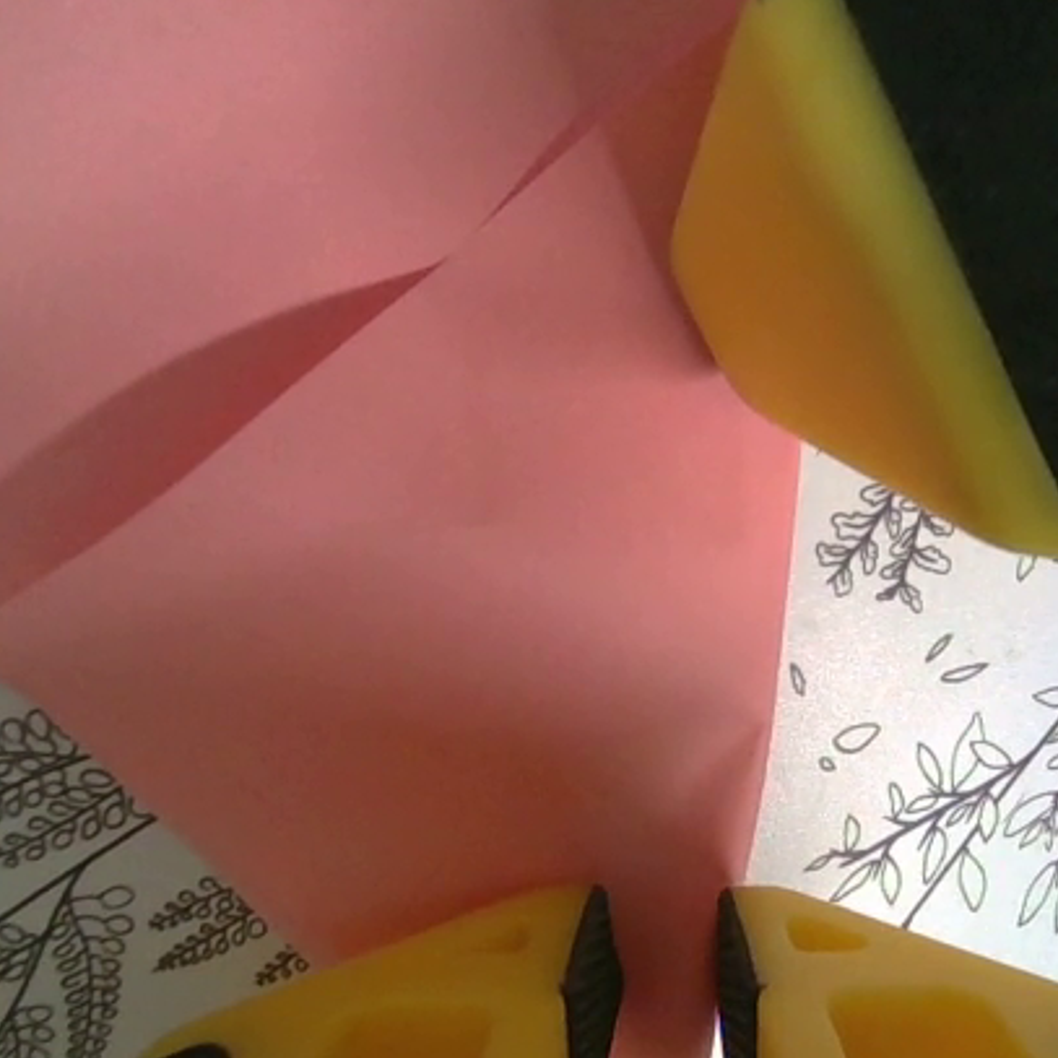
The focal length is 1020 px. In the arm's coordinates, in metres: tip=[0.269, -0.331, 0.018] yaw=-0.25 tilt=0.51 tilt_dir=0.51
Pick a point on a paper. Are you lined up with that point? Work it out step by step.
Paper: at (183, 349)
Going straight down, the gripper lands at: (651, 921)
Gap right in the picture: about -0.037 m
Gap up in the picture: about 0.052 m
Picture right, in the arm's axes = (cos(yaw), sin(yaw)) = (cos(-0.25), sin(-0.25)) = (0.969, -0.247)
Picture up, in the arm's axes = (-sin(yaw), cos(yaw)) = (0.247, 0.969)
Move = gap right * picture right + gap up * picture up = -0.037 * (0.969, -0.247) + 0.052 * (0.247, 0.969) = (-0.023, 0.060) m
Goal = tip + move = (0.269, -0.331) + (-0.023, 0.060) = (0.246, -0.271) m
Length of the move = sqrt((-0.023)^2 + 0.060^2) = 0.064 m
Lined up (within 0.02 m)? 0.064 >= 0.02, so no
